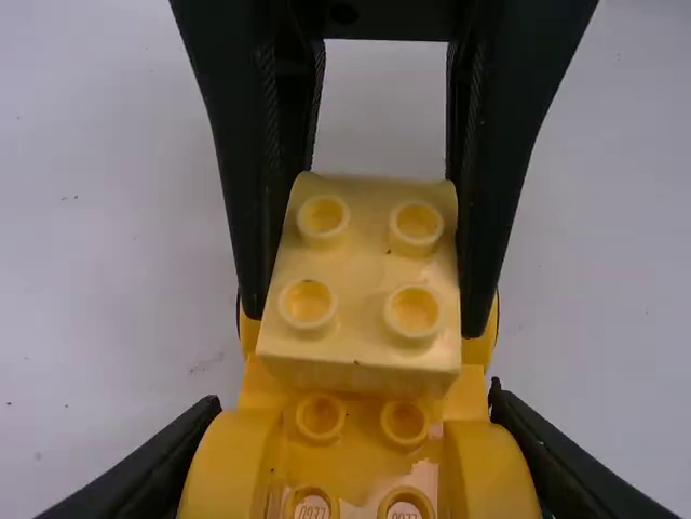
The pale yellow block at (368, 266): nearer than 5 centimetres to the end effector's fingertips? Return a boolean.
True
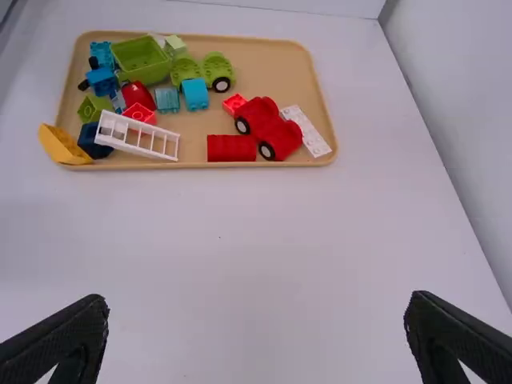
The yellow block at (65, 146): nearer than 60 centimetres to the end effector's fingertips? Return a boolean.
True
